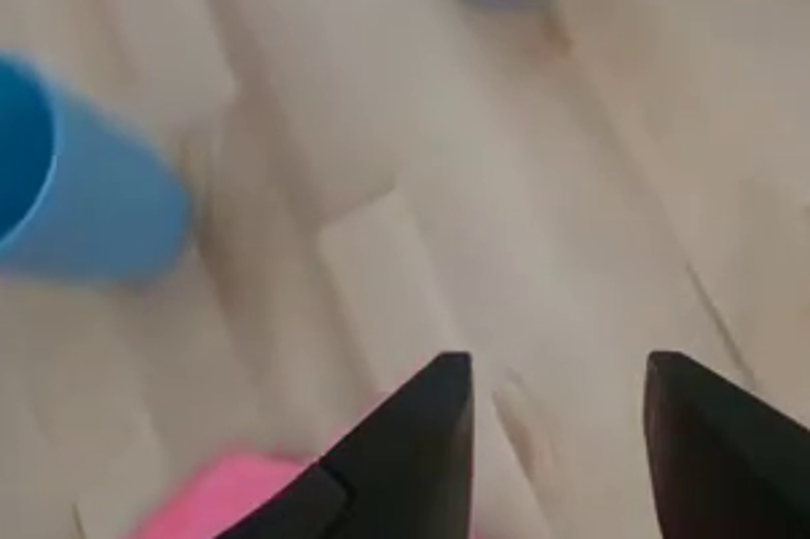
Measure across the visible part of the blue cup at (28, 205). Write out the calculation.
True size ≈ 7.5 cm
Endpoints: (21, 275), (43, 78)
Apparent size = √((43 - 21)² + (275 - 78)²) = 198 px
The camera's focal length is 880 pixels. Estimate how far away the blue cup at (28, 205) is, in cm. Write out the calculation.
Distance from the camera = focal length · true size / apparent size = 880 · 7.5 / 198 = 33.3 cm
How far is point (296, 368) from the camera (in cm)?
36.1
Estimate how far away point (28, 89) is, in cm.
32.4
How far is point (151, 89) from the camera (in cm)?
40.9
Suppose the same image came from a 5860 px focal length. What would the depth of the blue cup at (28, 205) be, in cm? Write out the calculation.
Distance from the camera = focal length · true size / apparent size = 5860 · 7.5 / 198 = 222.0 cm
